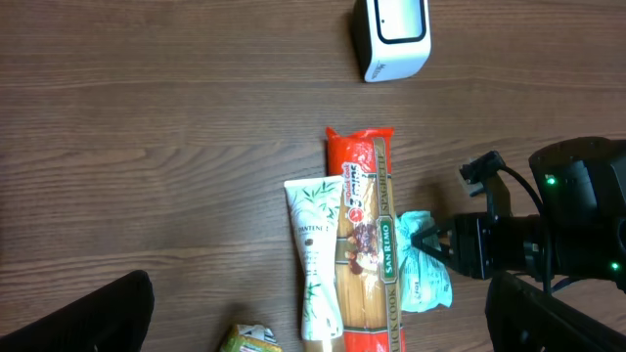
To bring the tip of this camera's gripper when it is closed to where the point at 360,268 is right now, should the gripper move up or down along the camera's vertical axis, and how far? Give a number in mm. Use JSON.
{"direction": "down", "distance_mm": 75}

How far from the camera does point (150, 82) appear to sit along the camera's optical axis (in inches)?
16.01

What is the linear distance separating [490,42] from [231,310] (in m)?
0.577

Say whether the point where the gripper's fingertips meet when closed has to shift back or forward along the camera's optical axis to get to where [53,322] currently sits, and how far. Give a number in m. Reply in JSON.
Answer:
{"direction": "back", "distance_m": 0.030}

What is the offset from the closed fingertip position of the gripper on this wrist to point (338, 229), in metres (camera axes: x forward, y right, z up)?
(0.289, 0.031, -0.030)

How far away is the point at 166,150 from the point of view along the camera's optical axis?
394mm

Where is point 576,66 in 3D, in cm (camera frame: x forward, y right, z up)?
(56.5, 47.2, 19.9)

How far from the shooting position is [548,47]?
0.560 metres

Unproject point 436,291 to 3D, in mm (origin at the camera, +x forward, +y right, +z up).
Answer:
(400, 155, -146)

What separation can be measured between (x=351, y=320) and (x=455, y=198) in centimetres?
23.0

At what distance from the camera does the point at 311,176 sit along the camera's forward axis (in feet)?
1.395

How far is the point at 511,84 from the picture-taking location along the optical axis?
1.726 ft

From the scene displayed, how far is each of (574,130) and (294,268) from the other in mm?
524

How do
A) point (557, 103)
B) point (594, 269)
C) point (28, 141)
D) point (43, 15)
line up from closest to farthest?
point (594, 269) → point (28, 141) → point (43, 15) → point (557, 103)

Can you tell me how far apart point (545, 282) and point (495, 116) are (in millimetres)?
295

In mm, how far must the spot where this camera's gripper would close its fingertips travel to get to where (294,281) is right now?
314

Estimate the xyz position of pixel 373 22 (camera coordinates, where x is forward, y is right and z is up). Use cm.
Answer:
(40.8, 7.6, 19.8)

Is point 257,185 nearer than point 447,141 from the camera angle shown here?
Yes

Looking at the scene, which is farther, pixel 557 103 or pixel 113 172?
pixel 557 103

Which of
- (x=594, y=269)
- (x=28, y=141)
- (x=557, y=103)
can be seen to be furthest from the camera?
(x=557, y=103)

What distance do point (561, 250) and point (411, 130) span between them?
0.242m

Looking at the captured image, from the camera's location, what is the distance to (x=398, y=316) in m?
0.381

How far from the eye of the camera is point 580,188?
26.1cm

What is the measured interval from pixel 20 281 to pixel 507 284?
1.486 feet

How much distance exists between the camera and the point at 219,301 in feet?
1.221

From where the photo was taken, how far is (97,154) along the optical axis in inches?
14.84

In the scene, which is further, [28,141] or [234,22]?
[234,22]
